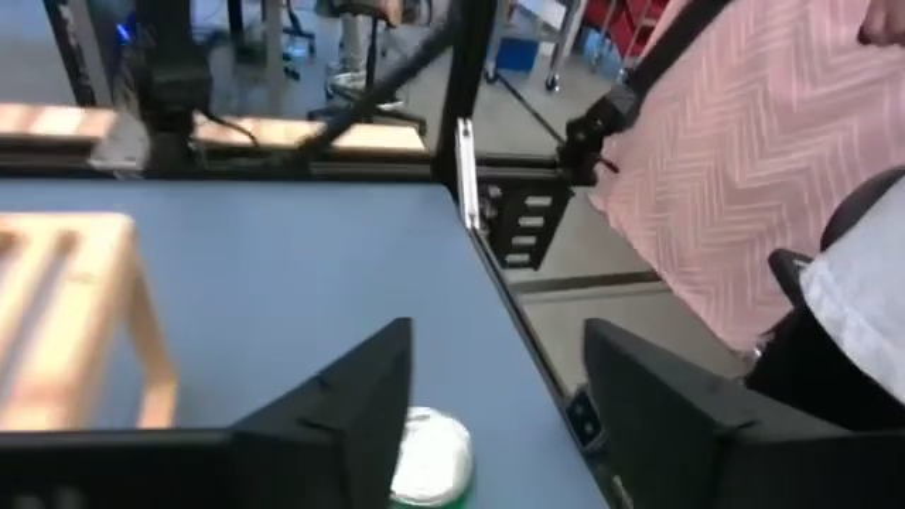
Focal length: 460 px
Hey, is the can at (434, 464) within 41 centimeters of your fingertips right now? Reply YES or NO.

YES

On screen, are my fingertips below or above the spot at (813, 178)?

below

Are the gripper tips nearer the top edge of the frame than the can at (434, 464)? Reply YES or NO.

YES

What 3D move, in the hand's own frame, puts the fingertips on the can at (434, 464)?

left: 2.2 centimeters / down: 13.3 centimeters / forward: 9.7 centimeters

